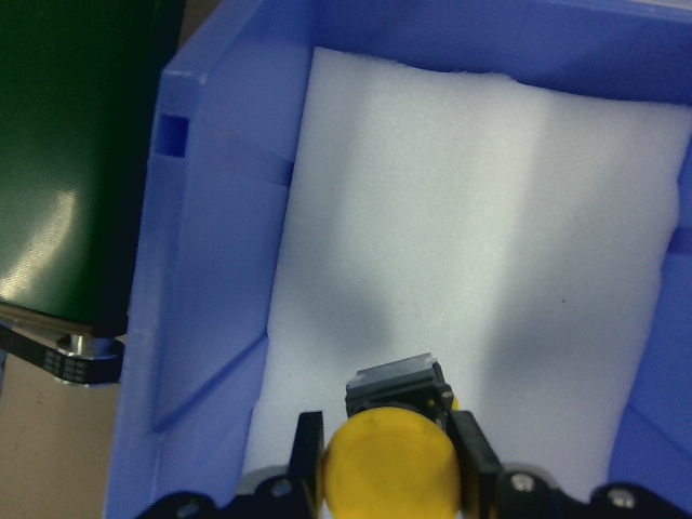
Operator: Guess how far the surface at (22, 385) is from the lens.
Robot: 29.0 cm
Operator: Now find how far the surface at (612, 310) is from the surface at (84, 180).
Robot: 22.5 cm
Operator: Depth estimate for the surface at (55, 229), please.
Robot: 20.4 cm
Operator: Quick one: depth of the surface at (174, 470)?
Robot: 14.9 cm
